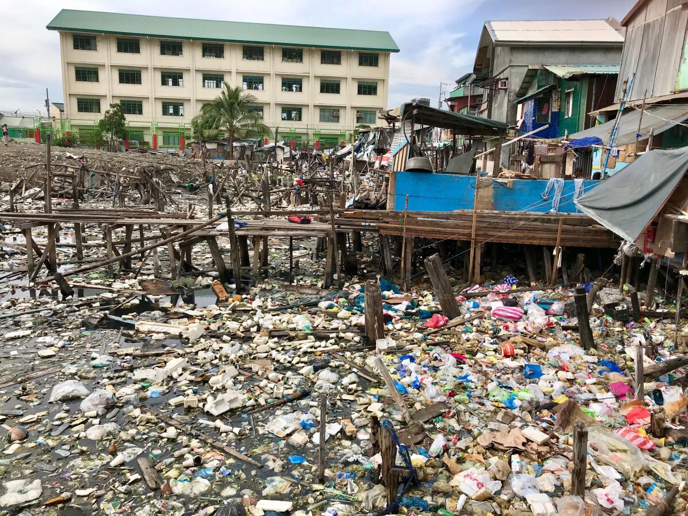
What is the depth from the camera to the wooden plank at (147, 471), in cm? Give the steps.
Opposite edges: (140, 457), (157, 489)
True size across the line of sight ≈ 33.5 cm
Apparent size = √((157 - 140)² + (489 - 457)²) = 36 px
Focal length ≈ 520 px
Depth = focal length × true size / apparent size = 520 × 33.5 / 36 = 483.9 cm
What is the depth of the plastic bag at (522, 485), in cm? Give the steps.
Opposite edges: (510, 485), (537, 485)
True size across the line of sight ≈ 22.9 cm
Apparent size = 537 - 510 = 27 px
Depth = focal length × true size / apparent size = 520 × 22.9 / 27 = 441.0 cm
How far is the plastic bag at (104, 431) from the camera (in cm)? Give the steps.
Opposite edges: (85, 433), (119, 428)
True size across the line of sight ≈ 35.5 cm
Apparent size = √((119 - 85)² + (433 - 428)²) = 34 px
Depth = focal length × true size / apparent size = 520 × 35.5 / 34 = 542.9 cm
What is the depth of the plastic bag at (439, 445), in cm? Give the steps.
Opposite edges: (443, 434), (430, 456)
True size across the line of sight ≈ 24.7 cm
Apparent size = √((443 - 430)² + (456 - 434)²) = 26 px
Depth = focal length × true size / apparent size = 520 × 24.7 / 26 = 494.0 cm
